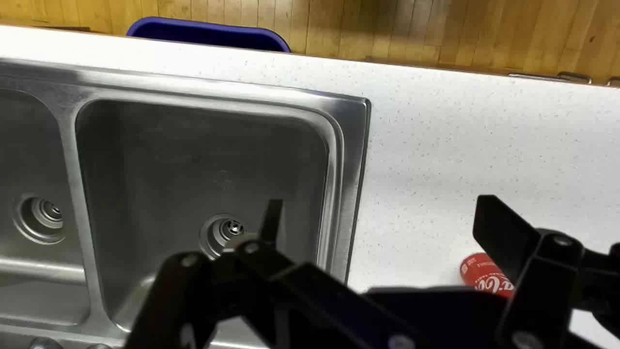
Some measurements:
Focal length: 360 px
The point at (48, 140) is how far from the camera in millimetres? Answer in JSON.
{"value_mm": 584}
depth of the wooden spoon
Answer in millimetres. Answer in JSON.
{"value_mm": null}
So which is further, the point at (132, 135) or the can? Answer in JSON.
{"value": "point at (132, 135)"}
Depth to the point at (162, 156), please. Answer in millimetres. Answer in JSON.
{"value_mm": 627}
